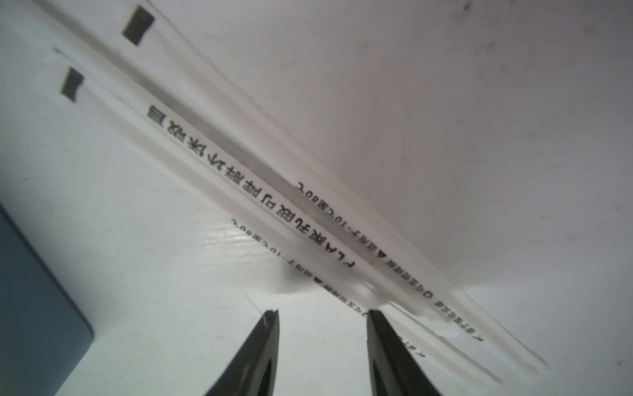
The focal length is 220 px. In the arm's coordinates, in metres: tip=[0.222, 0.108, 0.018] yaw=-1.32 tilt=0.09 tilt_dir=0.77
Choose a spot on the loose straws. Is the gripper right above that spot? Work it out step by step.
Loose straws: pixel (239, 178)
Going straight down, the gripper lands at: (318, 299)
Offset right in the image: about -0.031 m
Offset up in the image: about 0.056 m
Image right, in the arm's axes = (cos(yaw), sin(yaw)) = (cos(-1.32), sin(-1.32)) = (0.248, -0.969)
Image up, in the arm's axes = (-sin(yaw), cos(yaw)) = (0.969, 0.248)
Move = offset right * image right + offset up * image up = -0.031 * (0.248, -0.969) + 0.056 * (0.969, 0.248) = (0.047, 0.044) m
Target = tip + move = (0.222, 0.108) + (0.047, 0.044) = (0.269, 0.152) m
Distance to move = sqrt(0.047^2 + 0.044^2) = 0.064 m
Lined up (within 0.02 m)? 0.064 >= 0.02, so no
